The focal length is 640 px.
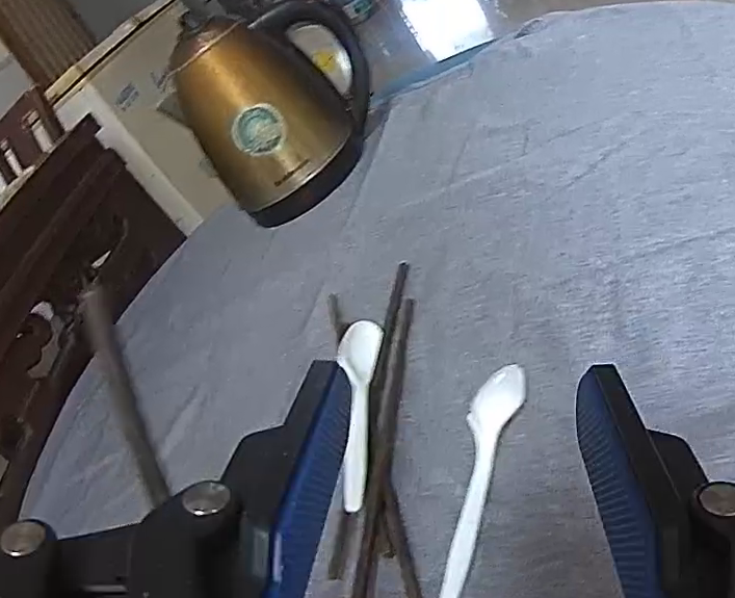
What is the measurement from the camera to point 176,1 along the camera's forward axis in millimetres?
2429

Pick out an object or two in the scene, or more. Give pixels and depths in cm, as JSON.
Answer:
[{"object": "loose white spoon", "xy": [482, 486], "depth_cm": 30.6}]

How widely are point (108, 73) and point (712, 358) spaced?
1.906 metres

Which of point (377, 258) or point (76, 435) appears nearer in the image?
point (377, 258)

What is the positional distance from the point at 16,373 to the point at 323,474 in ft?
2.409

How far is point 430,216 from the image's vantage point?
1.662 ft

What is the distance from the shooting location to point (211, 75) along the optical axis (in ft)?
1.988

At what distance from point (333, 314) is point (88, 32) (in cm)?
301.1

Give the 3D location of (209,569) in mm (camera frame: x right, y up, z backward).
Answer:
(-20, -34, -73)

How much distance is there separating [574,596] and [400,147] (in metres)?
0.488

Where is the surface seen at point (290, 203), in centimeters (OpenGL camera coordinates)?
(-8.1, 9.8, -66.1)

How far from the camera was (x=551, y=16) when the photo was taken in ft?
2.125

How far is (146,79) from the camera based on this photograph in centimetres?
196.5

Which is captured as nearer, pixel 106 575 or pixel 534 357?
pixel 106 575

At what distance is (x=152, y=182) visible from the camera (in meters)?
1.864

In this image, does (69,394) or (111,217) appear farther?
(111,217)

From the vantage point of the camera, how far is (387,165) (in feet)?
2.038

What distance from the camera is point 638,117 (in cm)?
43.0
